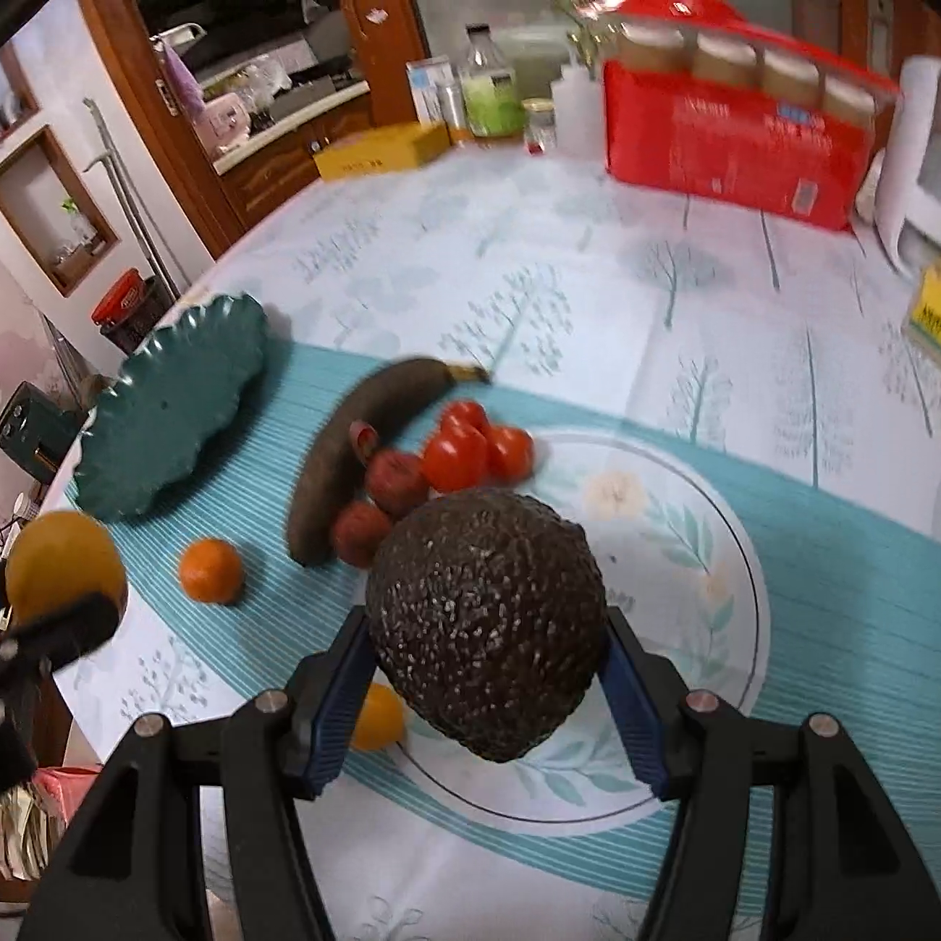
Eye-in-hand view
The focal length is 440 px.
(1) Starting your eye at the small orange at (212,573) in the image and moving it to the avocado at (485,589), does your gaze move right or left?
Solution: Right.
(2) If the box drawn around the avocado at (485,589) is expanded until it covers the small orange at (212,573) too, which vertical edge of the box stays where it was, the left or right one?
Solution: Right.
(3) If a depth image from this camera shows near things brighter, would the avocado at (485,589) appear darker than the small orange at (212,573)?
Solution: No.
(4) Pulled directly away from the camera, would the avocado at (485,589) lead the way ahead of the small orange at (212,573)?
Solution: No.
